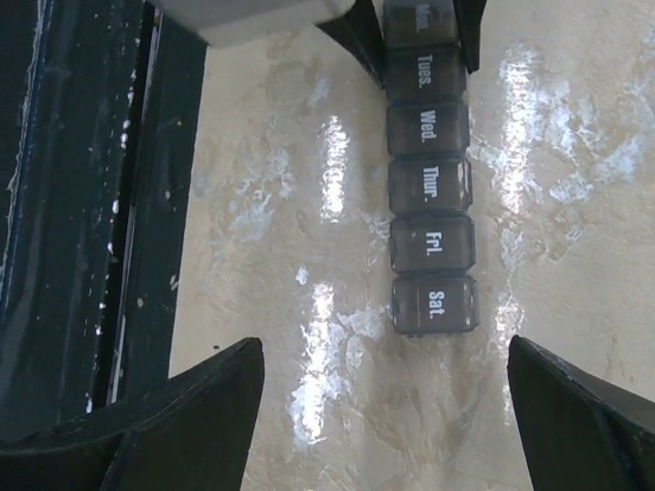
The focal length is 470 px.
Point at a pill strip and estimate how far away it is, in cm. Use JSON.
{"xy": [433, 255], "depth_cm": 22.3}
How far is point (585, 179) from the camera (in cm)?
24.5
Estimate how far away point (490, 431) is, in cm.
23.6
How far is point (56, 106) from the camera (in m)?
0.275
